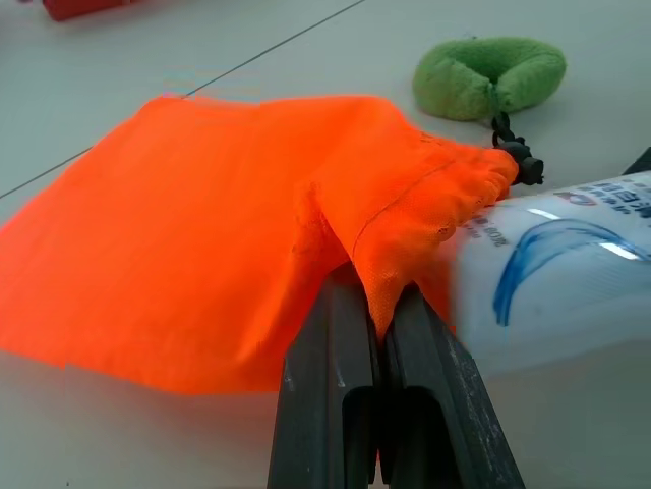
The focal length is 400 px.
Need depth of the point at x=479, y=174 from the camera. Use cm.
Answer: Approximately 10.7 cm.
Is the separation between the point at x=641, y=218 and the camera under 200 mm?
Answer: yes
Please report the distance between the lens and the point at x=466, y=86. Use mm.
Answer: 204 mm or so.
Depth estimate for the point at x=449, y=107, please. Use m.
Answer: About 0.213 m from the camera.
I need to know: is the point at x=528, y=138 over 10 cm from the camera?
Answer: yes
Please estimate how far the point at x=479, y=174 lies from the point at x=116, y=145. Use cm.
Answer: approx 17.9 cm
